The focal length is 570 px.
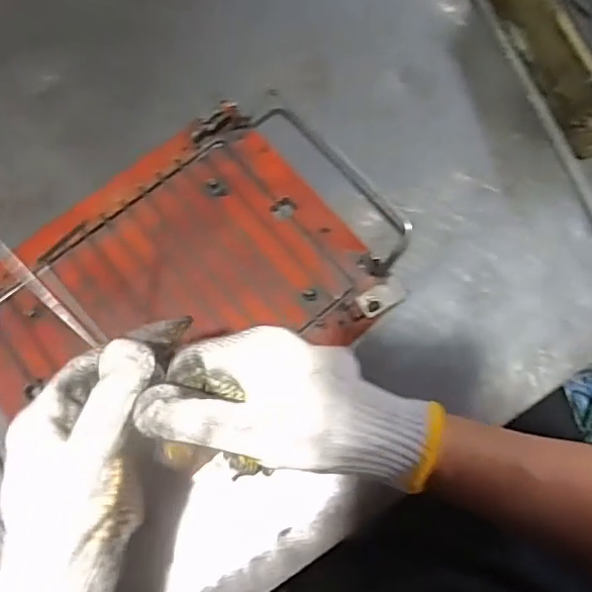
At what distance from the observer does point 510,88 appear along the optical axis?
1.708 feet

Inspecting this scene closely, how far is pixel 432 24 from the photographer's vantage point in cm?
54.1

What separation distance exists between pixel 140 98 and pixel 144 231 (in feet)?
0.511

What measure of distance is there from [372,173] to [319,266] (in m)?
0.103

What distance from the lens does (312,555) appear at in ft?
1.368

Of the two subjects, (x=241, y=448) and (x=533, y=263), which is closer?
(x=241, y=448)

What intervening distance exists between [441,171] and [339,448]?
30.5cm

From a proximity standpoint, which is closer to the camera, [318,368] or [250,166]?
[318,368]

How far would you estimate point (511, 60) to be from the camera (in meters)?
0.526

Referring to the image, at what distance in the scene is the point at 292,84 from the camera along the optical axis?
0.537 meters

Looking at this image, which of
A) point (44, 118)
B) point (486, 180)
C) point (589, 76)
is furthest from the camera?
point (44, 118)

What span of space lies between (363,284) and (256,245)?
0.094 meters

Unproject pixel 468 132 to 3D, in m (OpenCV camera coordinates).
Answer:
(0.152, -0.144, 0.505)

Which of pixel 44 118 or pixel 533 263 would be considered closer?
pixel 533 263

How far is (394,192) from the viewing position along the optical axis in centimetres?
49.8

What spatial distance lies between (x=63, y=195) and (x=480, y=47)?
40.5 cm

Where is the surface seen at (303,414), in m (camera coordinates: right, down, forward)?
(0.004, 0.058, 0.279)

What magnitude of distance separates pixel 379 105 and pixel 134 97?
234 mm

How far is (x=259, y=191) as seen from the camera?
1.599ft

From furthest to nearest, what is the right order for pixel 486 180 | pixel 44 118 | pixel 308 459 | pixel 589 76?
1. pixel 44 118
2. pixel 486 180
3. pixel 589 76
4. pixel 308 459

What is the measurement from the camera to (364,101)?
1.721ft

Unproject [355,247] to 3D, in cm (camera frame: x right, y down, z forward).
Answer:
(4.8, -4.0, 47.1)

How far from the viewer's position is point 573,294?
0.464 m
